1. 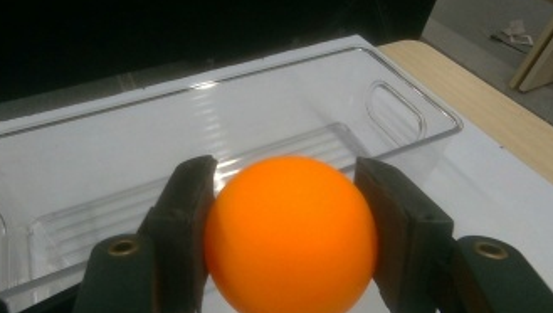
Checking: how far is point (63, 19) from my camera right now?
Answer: 93.7 centimeters
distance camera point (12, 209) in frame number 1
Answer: 20.4 centimeters
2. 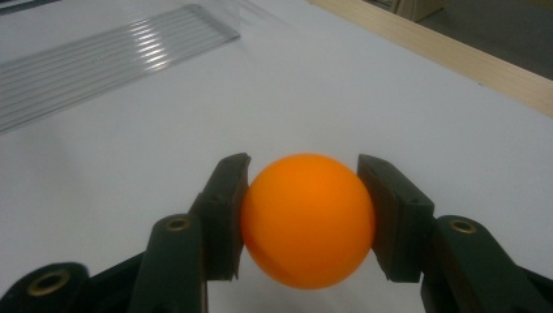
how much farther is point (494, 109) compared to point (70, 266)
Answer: 16.3 centimeters
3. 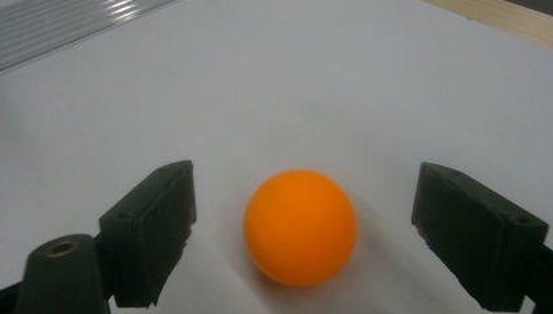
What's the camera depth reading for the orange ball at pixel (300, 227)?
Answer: 9.0 centimeters
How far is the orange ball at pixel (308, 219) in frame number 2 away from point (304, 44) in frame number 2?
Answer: 24.4 centimeters
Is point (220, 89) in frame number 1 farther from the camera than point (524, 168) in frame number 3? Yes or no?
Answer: yes
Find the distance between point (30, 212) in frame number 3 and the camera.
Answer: 13.5 centimeters
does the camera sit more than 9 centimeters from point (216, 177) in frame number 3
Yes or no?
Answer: yes
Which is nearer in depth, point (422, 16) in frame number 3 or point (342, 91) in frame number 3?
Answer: point (342, 91) in frame number 3
